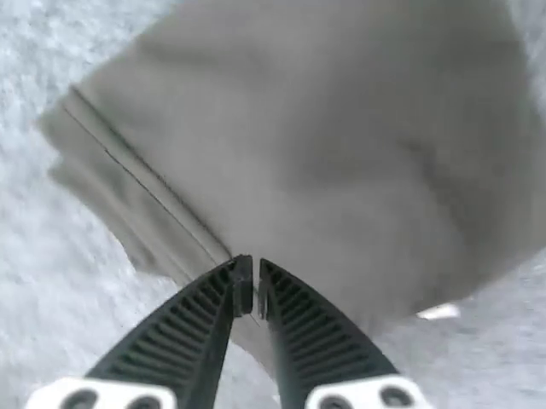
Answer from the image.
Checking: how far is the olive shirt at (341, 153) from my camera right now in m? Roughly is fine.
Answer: about 0.18 metres
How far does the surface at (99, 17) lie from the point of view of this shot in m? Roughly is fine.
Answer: about 0.16 metres
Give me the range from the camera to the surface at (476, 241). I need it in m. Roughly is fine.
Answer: about 0.19 metres
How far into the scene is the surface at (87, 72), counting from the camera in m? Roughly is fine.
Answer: about 0.17 metres
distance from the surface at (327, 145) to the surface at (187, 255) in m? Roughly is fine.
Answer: about 0.09 metres
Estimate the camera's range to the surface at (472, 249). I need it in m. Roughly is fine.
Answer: about 0.19 metres
